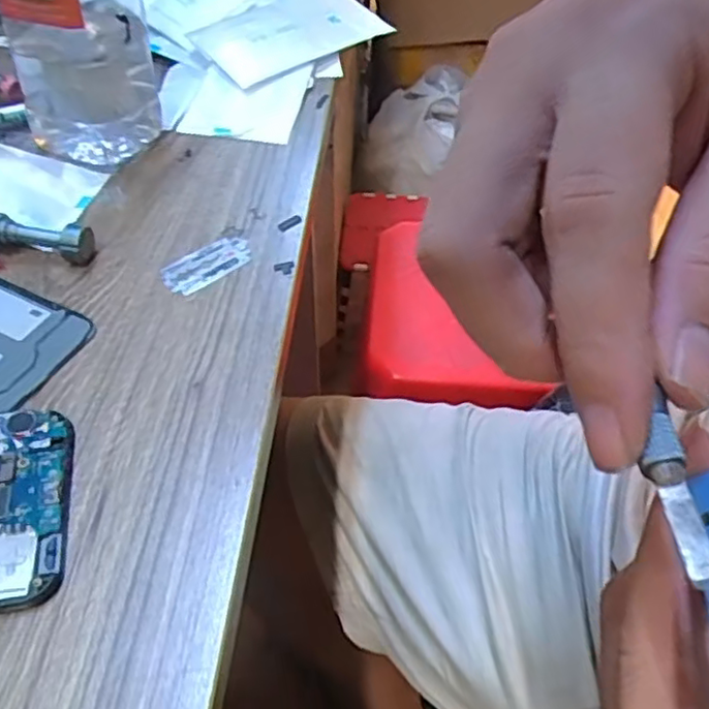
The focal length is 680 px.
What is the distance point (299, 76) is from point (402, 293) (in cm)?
35.0

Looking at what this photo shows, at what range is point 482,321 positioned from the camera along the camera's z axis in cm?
15.8

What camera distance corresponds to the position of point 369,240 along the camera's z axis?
117.4 cm

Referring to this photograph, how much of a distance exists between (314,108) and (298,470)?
0.24m

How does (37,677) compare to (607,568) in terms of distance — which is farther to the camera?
(607,568)

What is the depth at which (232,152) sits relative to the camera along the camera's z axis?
378 millimetres

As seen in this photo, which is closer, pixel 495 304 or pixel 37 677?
pixel 495 304

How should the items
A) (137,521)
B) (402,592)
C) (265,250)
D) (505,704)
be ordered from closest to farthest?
1. (137,521)
2. (265,250)
3. (505,704)
4. (402,592)

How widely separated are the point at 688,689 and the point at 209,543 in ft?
0.47

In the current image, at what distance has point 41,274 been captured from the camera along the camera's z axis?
30.9 cm

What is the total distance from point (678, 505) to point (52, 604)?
18.2 cm

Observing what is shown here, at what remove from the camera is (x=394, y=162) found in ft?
4.50

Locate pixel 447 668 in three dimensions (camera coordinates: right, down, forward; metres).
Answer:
(0.054, 0.182, 0.397)

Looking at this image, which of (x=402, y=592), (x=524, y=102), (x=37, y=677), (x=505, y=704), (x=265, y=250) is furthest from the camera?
(x=402, y=592)

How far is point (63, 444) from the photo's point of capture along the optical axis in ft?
0.80

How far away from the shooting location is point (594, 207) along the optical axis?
134 mm

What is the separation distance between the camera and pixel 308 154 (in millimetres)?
378

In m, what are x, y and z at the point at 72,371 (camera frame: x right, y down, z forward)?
(-0.113, 0.007, 0.273)

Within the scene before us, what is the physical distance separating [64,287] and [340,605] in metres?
0.29

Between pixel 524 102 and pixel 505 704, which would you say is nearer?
pixel 524 102

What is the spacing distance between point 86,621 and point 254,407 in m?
0.09

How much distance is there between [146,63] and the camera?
38.0 cm

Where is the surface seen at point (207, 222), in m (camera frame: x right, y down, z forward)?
(-0.072, -0.065, 0.335)
